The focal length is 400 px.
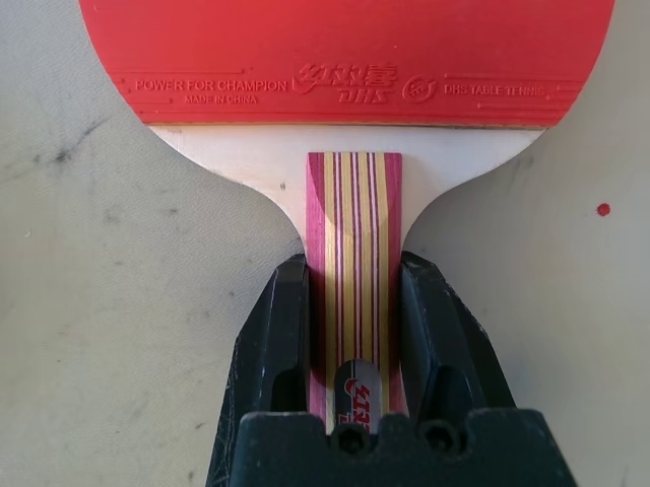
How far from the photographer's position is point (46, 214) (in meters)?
0.109

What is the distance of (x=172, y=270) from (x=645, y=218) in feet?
0.441

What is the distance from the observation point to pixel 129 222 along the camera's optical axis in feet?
0.359

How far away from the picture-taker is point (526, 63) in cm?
9.4

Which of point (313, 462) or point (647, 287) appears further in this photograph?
point (647, 287)

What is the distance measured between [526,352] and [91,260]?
4.92 inches

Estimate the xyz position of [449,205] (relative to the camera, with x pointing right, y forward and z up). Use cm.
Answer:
(3.8, 11.5, 1.1)

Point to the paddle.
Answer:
(345,61)

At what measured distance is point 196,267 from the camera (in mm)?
110

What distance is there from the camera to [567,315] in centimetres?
11.3

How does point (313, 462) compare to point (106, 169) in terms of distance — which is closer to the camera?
point (313, 462)

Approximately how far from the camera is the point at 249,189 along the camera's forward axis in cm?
11.1

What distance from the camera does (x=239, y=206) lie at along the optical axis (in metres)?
0.111

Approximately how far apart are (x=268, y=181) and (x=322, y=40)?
0.115ft

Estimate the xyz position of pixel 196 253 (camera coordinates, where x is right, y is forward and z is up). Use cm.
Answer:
(-3.4, 11.0, -0.3)

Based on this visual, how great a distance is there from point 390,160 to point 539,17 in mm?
46

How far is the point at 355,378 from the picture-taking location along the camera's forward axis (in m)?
0.101
